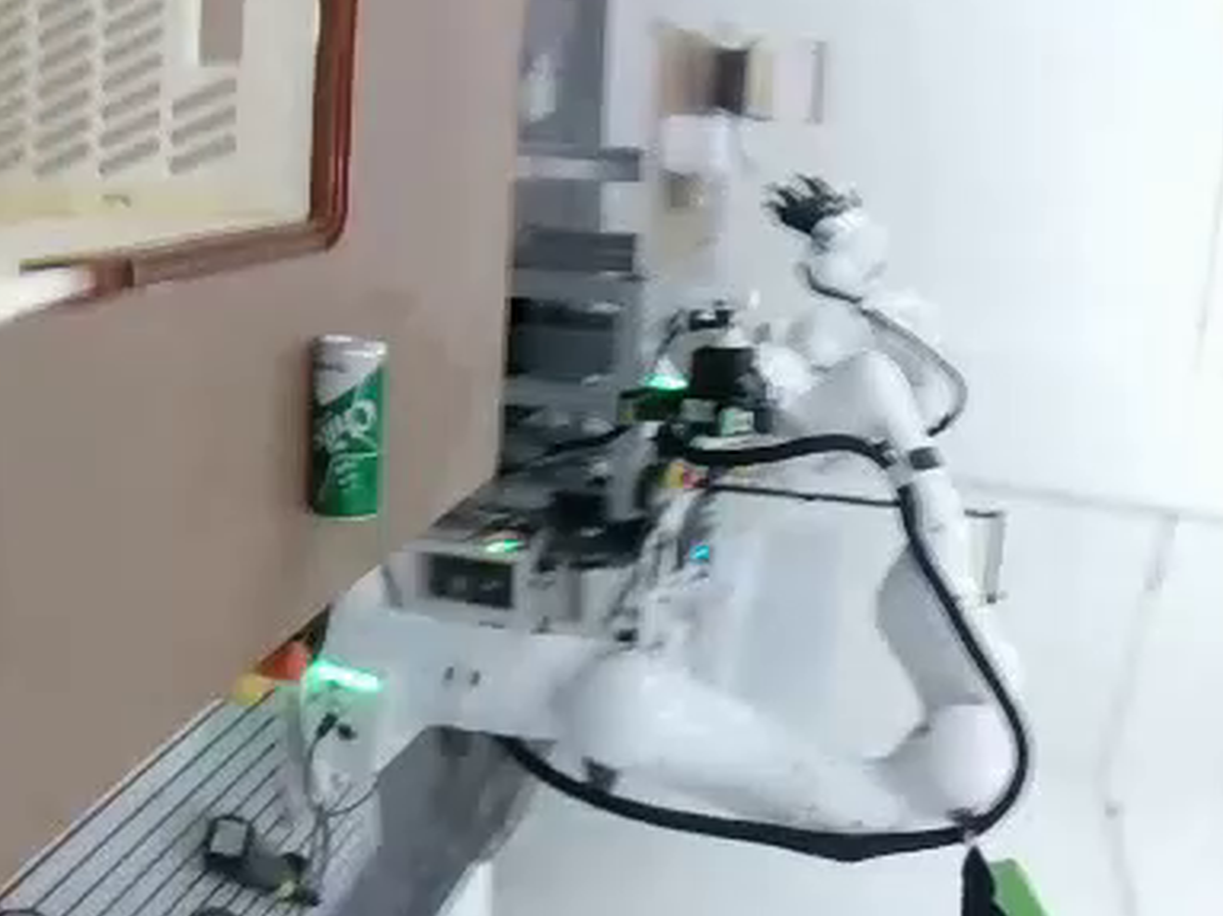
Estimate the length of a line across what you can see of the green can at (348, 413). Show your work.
Actual span ≈ 13.6 cm
Edge pixels: (348, 336), (348, 518)
Span in pixels = 518 − 336 = 182 px
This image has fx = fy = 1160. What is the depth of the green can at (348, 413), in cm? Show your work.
Depth = focal length × actual span / span in pixels = 1160 × 13.6 / 182 = 86.7 cm
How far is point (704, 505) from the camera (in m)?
3.414
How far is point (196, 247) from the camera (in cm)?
32.4
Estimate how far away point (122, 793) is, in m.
0.890
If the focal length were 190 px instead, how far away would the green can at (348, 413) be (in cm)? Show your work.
Depth = focal length × actual span / span in pixels = 190 × 13.6 / 182 = 14.2 cm
